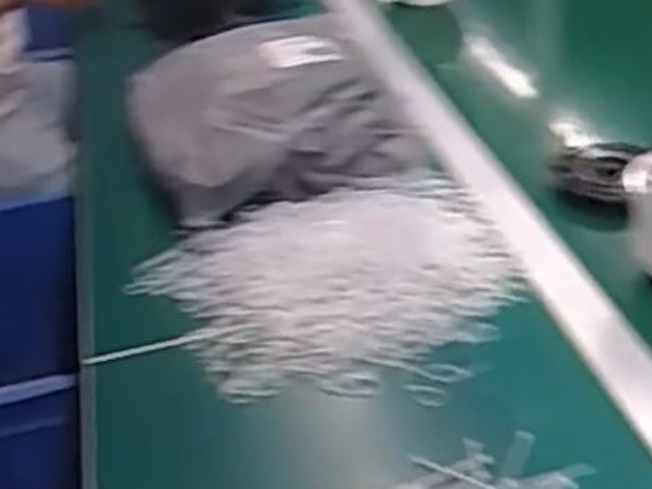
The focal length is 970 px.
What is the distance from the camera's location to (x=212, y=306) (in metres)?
0.757

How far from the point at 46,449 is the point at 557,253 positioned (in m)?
0.561

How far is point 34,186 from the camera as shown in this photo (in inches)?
50.28

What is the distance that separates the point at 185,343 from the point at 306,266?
114mm

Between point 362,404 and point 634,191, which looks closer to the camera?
point 362,404

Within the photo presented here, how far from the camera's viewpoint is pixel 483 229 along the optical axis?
81.0 cm

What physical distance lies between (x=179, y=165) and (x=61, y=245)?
1.556 feet

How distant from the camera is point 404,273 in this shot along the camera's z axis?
0.751m

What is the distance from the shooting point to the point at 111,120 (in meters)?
1.417

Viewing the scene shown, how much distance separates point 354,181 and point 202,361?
248 millimetres

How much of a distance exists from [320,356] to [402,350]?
2.34 inches

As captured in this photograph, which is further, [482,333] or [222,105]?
[222,105]

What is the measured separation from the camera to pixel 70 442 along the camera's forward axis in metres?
0.992

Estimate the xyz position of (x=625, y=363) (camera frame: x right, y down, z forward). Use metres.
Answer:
(0.211, 0.084, 0.685)

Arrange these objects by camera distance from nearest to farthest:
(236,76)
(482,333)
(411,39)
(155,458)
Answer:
1. (155,458)
2. (482,333)
3. (236,76)
4. (411,39)

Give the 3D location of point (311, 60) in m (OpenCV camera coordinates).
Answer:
(-0.014, -0.188, 0.985)

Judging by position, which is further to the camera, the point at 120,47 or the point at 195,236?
the point at 120,47

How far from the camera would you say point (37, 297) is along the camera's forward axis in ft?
4.312

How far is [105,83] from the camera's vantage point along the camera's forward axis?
4.716 ft

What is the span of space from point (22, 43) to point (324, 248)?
0.892 metres

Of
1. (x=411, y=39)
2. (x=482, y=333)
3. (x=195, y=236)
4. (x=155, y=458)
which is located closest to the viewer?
(x=155, y=458)

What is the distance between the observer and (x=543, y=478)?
0.583 meters

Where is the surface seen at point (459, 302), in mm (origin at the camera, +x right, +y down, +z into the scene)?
(101, 44, 734)
